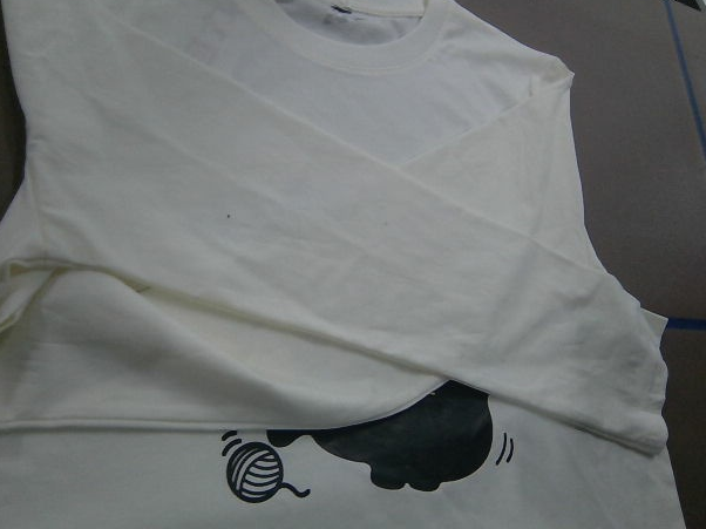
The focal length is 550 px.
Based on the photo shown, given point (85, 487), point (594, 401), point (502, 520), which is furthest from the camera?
point (594, 401)

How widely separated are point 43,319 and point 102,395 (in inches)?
1.90

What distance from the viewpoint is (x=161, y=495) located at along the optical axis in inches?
10.66

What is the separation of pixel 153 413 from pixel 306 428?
0.084 meters

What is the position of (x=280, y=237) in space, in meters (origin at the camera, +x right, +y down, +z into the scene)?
(-0.045, -0.017, 0.341)

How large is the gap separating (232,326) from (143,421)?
0.068m

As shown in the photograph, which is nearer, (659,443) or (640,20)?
(659,443)

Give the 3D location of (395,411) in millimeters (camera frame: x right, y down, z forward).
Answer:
(26, 90, 334)

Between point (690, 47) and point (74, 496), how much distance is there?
739 mm

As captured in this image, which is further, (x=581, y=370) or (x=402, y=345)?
(x=581, y=370)

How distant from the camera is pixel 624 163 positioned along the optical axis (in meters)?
0.514

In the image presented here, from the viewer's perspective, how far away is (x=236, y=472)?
289 millimetres

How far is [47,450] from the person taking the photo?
0.256 meters

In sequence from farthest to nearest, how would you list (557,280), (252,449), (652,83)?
(652,83)
(557,280)
(252,449)

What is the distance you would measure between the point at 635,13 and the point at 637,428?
17.99 inches

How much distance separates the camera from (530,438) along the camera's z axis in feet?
1.223

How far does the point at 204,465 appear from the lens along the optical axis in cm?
28.3

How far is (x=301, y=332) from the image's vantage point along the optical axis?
328 mm

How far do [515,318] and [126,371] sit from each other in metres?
0.263

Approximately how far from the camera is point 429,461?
13.24 inches

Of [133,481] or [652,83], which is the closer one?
[133,481]

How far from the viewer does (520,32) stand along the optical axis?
0.508m

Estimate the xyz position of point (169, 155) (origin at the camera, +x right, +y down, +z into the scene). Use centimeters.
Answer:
(-11.0, -6.5, 32.8)
